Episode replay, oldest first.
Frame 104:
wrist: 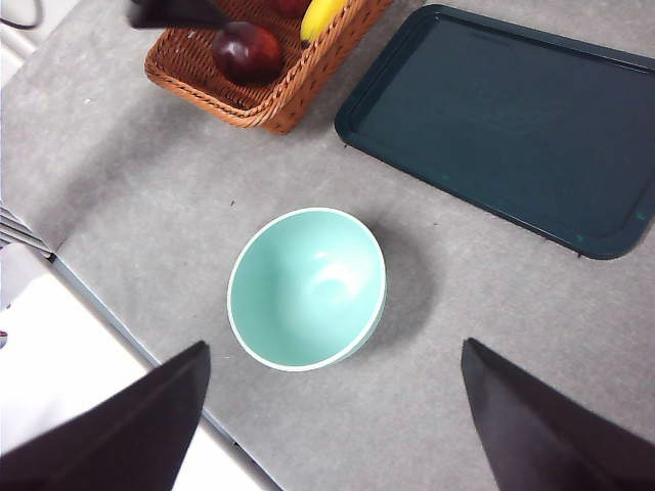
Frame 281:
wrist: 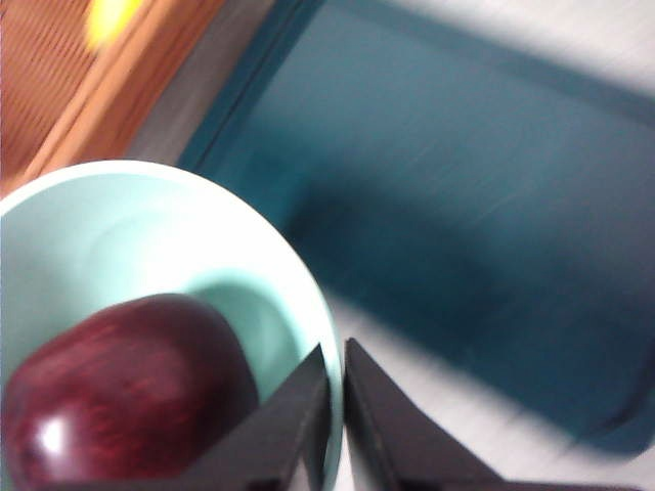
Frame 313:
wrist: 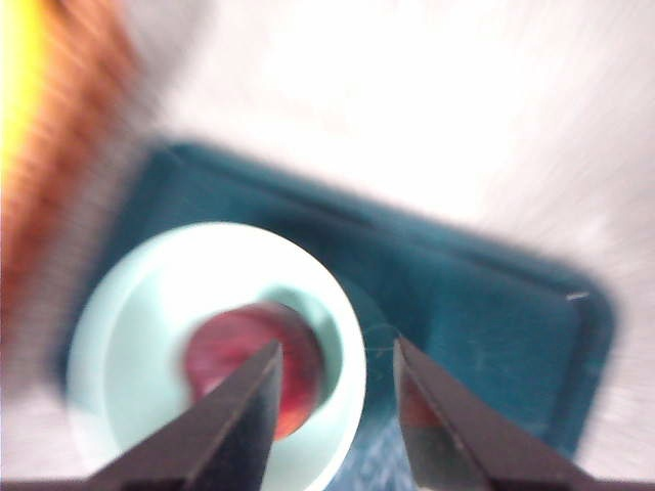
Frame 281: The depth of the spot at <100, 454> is 3.7 inches.
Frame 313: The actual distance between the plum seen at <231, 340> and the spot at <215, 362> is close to 0.4 inches.
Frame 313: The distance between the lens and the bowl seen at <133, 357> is 8.6 inches.
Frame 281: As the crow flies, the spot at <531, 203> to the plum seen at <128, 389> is 7.5 inches.
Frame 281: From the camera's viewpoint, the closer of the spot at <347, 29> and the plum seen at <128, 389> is the plum seen at <128, 389>.
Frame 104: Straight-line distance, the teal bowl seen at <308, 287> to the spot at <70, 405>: 9.8 inches.
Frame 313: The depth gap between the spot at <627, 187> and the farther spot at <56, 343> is 1.9 inches.
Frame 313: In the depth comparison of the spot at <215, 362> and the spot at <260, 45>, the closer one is the spot at <215, 362>.
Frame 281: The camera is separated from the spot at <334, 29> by 10.3 inches.
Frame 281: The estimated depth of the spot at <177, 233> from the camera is 5.3 inches.
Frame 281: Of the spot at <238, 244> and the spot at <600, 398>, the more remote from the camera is the spot at <600, 398>.
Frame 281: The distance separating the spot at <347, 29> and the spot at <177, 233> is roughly 7.1 inches.
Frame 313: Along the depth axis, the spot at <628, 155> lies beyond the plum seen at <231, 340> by 1.2 inches.
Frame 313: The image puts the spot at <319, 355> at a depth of 8.2 inches.
